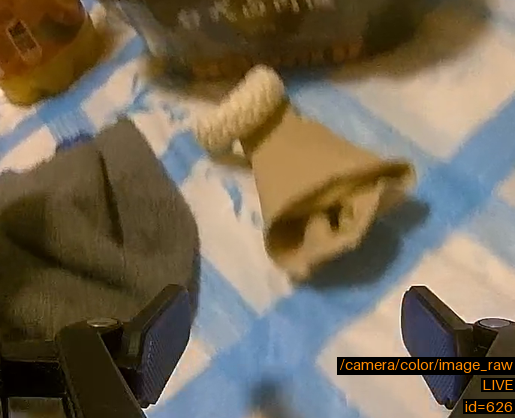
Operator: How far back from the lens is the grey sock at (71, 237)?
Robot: 236 millimetres
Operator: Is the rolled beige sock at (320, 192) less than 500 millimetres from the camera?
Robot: yep
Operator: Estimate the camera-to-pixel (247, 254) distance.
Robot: 241 millimetres
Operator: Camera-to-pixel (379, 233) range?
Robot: 229 millimetres
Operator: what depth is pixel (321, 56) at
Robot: 293 millimetres
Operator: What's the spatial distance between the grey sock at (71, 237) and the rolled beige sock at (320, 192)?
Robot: 109 millimetres
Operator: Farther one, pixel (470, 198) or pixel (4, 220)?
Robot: pixel (4, 220)
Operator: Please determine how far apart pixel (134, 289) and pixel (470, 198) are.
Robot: 145 millimetres
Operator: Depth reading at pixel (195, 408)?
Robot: 204 millimetres
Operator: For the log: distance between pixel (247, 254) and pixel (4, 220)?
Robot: 128 millimetres
